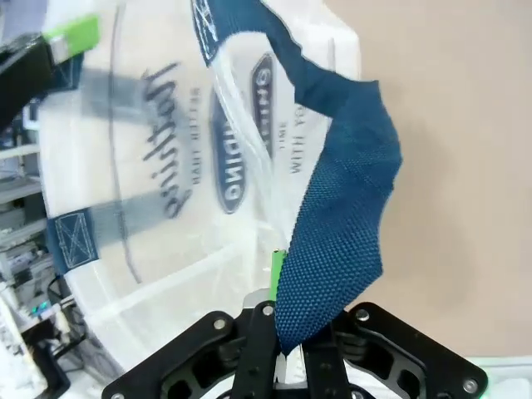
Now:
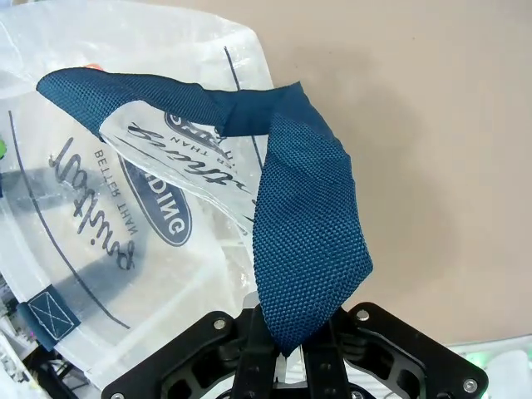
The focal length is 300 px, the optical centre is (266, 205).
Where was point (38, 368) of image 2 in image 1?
[35, 344]
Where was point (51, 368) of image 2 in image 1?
[48, 347]
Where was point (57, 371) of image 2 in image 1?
[54, 351]
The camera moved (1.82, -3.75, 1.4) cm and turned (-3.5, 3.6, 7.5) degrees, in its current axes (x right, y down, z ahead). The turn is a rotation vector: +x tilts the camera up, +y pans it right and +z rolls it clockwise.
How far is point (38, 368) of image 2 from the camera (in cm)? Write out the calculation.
Match in image 1: (35, 344)
Lens distortion: too large to triangulate
Estimated depth ≈ 108.6 cm
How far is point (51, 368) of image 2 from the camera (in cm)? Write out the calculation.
Match in image 1: (48, 347)
Lens distortion: too large to triangulate
Estimated depth ≈ 118.7 cm
